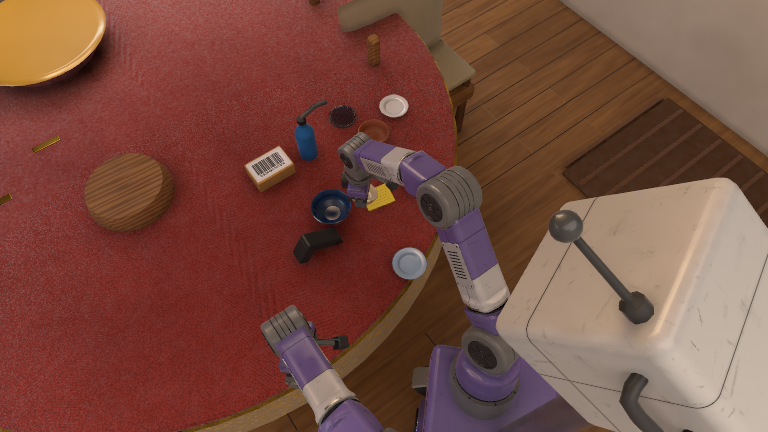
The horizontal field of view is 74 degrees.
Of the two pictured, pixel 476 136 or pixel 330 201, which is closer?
pixel 330 201

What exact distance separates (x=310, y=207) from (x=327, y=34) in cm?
74.5

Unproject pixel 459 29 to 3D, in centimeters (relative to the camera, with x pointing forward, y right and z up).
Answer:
(299.0, 44.0, 108.6)

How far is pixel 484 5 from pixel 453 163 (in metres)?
1.840

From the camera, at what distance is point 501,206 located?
2.428 metres

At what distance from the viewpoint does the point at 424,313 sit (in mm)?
2183

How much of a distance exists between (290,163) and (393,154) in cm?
63.3

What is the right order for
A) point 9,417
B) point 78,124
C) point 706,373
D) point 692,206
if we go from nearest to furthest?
point 706,373, point 692,206, point 9,417, point 78,124

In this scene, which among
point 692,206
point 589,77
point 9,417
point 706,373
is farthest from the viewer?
point 589,77

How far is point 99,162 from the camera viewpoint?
165.9 cm

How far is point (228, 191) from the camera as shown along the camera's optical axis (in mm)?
1604

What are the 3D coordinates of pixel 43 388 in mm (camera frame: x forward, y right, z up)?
(1325, -878, -445)

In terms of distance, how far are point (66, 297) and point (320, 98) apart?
0.985 m

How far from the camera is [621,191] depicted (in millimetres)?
2442

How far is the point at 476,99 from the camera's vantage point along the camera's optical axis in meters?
2.739

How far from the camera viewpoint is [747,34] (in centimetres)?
232.3

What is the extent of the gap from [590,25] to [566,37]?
184 mm

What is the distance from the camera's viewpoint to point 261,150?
5.504ft

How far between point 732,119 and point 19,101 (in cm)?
313.9

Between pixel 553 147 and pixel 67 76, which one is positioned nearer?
pixel 67 76

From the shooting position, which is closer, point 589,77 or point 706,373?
point 706,373

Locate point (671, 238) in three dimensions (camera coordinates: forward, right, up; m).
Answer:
(0.362, 0.203, -0.016)

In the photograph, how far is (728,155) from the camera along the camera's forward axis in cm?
253.7
